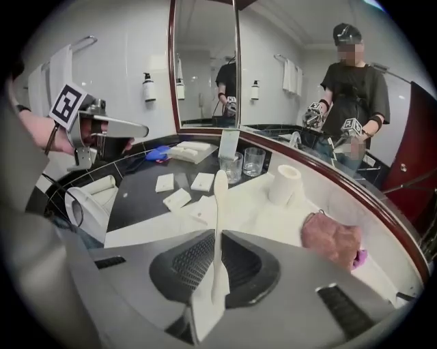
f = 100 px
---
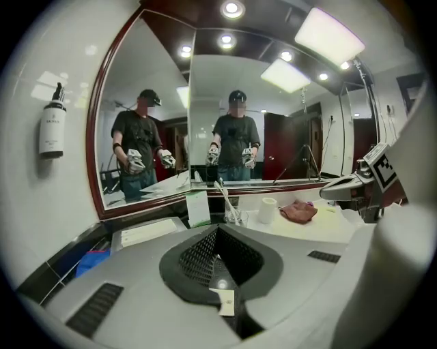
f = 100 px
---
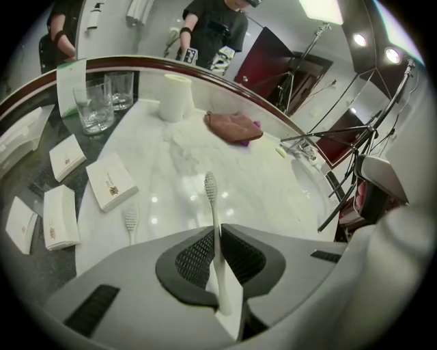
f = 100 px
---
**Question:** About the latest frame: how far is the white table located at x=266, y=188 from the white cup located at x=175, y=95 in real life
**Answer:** 30.0 centimetres

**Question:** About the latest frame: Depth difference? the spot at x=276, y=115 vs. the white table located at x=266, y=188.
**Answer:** 17.8 centimetres

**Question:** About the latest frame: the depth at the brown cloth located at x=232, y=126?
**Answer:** 28.5 centimetres

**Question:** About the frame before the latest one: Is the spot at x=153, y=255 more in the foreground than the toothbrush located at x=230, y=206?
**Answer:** Yes

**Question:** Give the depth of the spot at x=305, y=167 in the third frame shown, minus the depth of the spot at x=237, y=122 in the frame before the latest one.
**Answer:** -53.0 centimetres

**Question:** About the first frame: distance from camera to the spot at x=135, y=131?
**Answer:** 14.9 centimetres

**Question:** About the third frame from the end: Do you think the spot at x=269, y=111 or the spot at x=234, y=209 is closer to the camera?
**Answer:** The spot at x=234, y=209

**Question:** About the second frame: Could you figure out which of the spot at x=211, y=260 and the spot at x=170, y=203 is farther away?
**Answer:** The spot at x=170, y=203

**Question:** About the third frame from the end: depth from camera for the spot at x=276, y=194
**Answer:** 26.2 centimetres

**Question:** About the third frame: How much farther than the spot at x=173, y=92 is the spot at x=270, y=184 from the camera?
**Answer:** 6.8 centimetres

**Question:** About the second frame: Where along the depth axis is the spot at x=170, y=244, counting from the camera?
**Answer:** 6.4 centimetres

